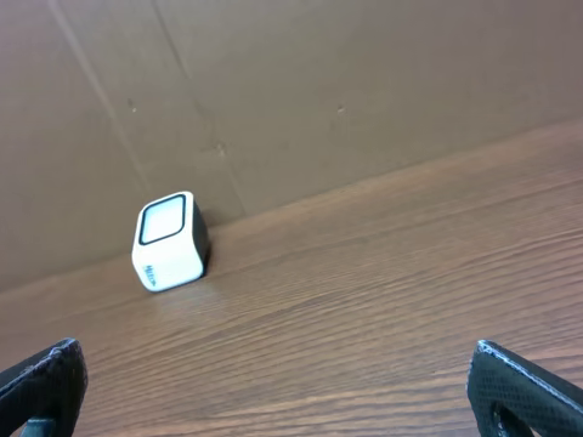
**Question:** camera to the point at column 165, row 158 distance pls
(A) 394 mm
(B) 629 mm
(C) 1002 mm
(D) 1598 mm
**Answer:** (B) 629 mm

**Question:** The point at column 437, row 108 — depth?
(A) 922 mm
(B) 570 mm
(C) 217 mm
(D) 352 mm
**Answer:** (B) 570 mm

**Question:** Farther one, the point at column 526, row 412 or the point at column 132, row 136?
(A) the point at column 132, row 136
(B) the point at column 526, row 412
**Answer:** (A) the point at column 132, row 136

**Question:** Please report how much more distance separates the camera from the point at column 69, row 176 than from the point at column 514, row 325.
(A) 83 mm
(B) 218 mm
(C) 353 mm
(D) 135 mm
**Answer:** (C) 353 mm

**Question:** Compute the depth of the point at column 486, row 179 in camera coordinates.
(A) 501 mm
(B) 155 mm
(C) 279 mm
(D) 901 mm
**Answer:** (A) 501 mm

